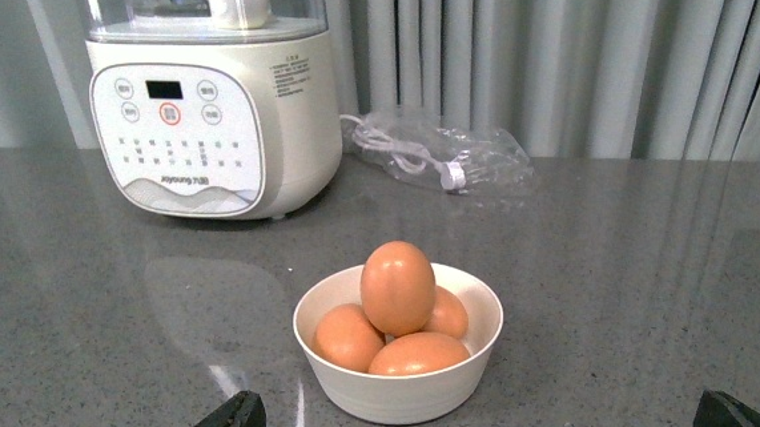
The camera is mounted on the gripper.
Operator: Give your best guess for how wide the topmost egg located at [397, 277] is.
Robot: Around 4.1 cm
